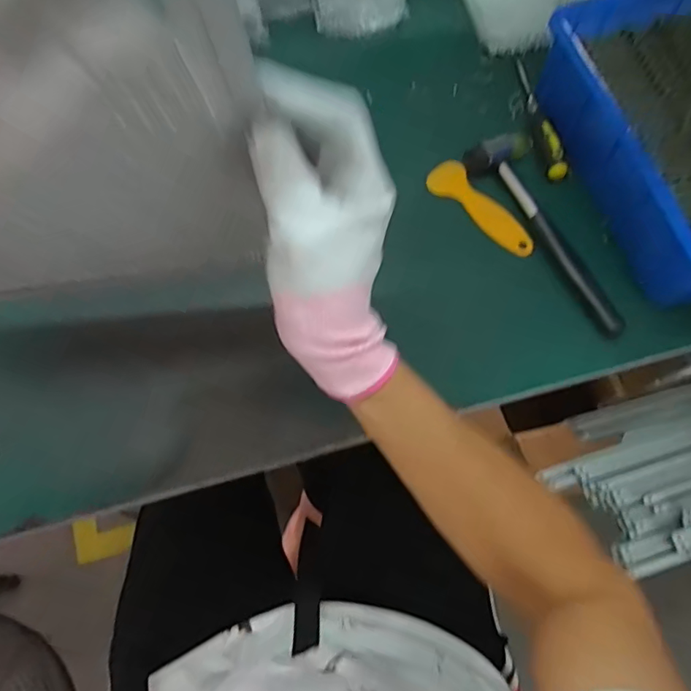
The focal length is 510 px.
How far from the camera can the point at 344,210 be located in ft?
0.78

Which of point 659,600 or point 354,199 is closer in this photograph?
point 354,199

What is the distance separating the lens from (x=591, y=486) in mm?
568

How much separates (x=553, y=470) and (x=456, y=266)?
25.4 centimetres

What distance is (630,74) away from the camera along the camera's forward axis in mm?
480

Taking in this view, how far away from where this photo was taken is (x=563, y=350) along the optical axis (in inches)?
18.98

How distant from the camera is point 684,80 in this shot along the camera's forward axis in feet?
1.55

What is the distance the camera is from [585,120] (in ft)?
1.55

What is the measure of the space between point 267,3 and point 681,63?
422 mm

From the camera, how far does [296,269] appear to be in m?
0.24

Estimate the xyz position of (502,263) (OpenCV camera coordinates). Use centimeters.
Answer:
(15.8, -8.3, 51.5)

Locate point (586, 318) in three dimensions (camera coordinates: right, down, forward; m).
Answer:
(0.222, -0.025, 0.470)

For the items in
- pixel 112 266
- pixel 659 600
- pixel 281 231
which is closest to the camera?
pixel 281 231

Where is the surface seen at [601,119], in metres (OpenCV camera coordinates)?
(0.229, -0.202, 0.456)

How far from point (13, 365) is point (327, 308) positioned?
32.7 cm

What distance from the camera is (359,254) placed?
0.24 metres

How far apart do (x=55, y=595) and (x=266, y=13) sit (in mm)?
1122

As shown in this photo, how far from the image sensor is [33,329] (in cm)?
43.2

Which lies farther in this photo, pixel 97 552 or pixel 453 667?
pixel 97 552

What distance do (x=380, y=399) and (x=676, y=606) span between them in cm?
123.5

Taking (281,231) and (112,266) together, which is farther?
(112,266)

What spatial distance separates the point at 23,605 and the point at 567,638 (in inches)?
44.25

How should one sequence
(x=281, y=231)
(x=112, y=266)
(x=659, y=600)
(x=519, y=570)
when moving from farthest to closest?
(x=659, y=600)
(x=112, y=266)
(x=519, y=570)
(x=281, y=231)
